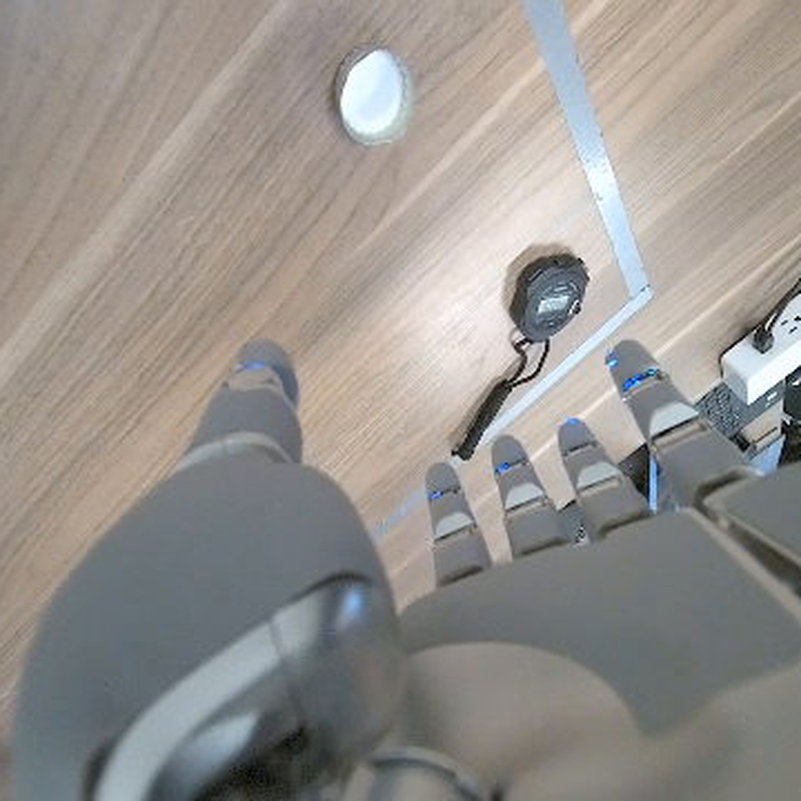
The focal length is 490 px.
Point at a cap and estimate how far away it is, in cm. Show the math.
Position in the image: (372, 90)
Endpoints: (336, 100), (409, 93)
Apparent size = √((409 − 336)² + (100 − 93)²) = 73 px
Physical size ≈ 3.8 cm
Distance from the camera = focal length × physical size ÷ apparent size = 490 × 3.8 ÷ 73 = 25.5 cm
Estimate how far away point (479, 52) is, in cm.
26.0
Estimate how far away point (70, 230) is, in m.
0.237
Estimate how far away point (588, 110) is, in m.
0.309
